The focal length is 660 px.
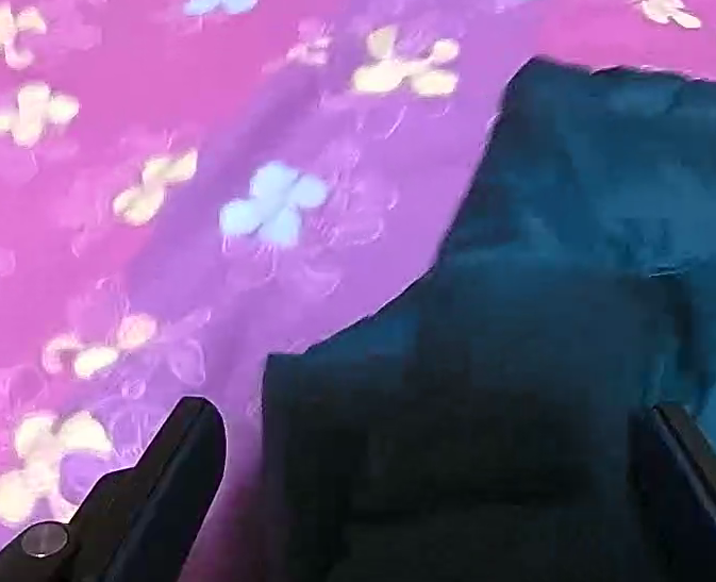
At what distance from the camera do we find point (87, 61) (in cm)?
26.8

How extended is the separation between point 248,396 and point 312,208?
69 mm

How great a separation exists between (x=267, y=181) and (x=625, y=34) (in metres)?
0.18

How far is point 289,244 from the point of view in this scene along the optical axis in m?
0.21

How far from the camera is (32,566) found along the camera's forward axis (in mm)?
70

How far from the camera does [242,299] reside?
0.20 m

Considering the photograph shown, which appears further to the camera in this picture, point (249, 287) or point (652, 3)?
point (652, 3)

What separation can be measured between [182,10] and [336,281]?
0.573 feet

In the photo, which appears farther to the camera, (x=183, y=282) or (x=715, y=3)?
(x=715, y=3)

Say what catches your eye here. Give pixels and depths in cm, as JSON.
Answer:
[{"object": "pink flowered bedspread", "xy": [34, 150], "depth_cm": 23.9}]

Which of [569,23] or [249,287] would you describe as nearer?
[249,287]

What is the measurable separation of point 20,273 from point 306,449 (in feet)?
0.44

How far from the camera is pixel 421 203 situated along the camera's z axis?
0.726 feet

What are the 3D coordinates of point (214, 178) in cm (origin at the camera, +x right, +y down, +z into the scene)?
(-5.1, -3.9, 22.7)

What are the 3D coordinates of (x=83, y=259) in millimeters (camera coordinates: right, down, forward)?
(-94, -10, 211)

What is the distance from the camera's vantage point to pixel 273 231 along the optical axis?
21.3 centimetres

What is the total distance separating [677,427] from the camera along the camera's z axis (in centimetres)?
9.3

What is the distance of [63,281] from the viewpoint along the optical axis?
0.21 metres
